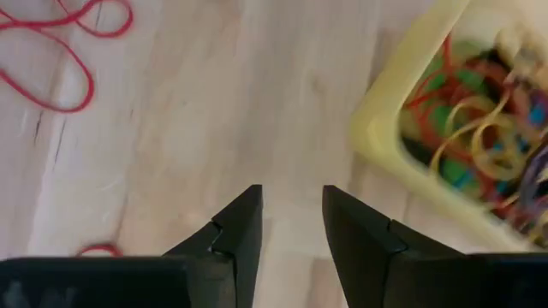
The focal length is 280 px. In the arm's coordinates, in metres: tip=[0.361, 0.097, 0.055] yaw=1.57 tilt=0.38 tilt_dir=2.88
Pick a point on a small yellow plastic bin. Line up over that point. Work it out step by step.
Small yellow plastic bin: pixel (473, 18)
Where the gripper would land: (279, 184)
Error right in the image ≈ 0.136 m
Error up in the image ≈ 0.112 m
Image right, in the arm's axes = (cos(yaw), sin(yaw)) = (cos(1.57), sin(1.57)) = (0.001, 1.000)
Image up, in the arm's axes = (-sin(yaw), cos(yaw)) = (-1.000, 0.001)
Move = error right × image right + error up × image up = 0.136 × (0.001, 1.000) + 0.112 × (-1.000, 0.001) = (-0.112, 0.136) m
Target = tip + move = (0.361, 0.097) + (-0.112, 0.136) = (0.249, 0.233) m
Length of the move = √((-0.112)² + 0.136²) = 0.176 m
Already lined up (within 0.02 m)? 0.176 ≥ 0.02, so no
